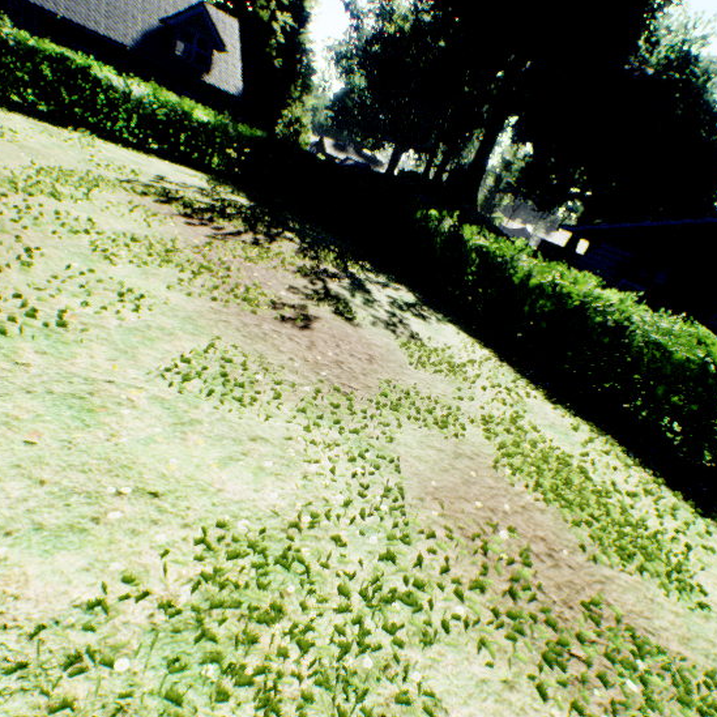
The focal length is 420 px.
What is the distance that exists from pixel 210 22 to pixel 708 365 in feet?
98.0

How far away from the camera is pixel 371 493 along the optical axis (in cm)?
414

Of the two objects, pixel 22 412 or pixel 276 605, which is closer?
pixel 276 605

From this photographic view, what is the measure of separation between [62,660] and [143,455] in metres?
1.71

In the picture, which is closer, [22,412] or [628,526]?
[22,412]

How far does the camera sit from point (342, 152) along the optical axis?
78598 mm

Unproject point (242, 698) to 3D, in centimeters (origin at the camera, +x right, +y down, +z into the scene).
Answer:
(-65, 191, 226)

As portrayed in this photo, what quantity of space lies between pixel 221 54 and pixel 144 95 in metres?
12.6

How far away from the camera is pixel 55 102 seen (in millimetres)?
16927

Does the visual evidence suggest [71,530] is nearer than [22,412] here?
Yes

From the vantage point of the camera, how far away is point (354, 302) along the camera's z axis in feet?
31.8

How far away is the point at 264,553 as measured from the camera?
3.08 metres

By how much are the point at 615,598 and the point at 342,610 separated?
2842 millimetres

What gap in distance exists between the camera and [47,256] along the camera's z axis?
6528 mm

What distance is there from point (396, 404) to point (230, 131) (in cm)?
1898

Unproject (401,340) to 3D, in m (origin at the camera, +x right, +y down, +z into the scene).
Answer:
(0.88, -0.33, 8.28)

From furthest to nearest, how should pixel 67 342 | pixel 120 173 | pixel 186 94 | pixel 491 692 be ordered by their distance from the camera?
1. pixel 186 94
2. pixel 120 173
3. pixel 67 342
4. pixel 491 692

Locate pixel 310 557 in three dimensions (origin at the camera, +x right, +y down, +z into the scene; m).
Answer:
(-0.37, 1.58, 3.23)

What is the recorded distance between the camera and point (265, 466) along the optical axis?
13.3 feet

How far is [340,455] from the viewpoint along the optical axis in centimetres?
462

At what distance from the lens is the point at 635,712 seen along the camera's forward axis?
2.74 meters

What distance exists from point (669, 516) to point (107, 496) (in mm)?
6971

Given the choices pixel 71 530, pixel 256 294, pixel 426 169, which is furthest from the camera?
pixel 426 169
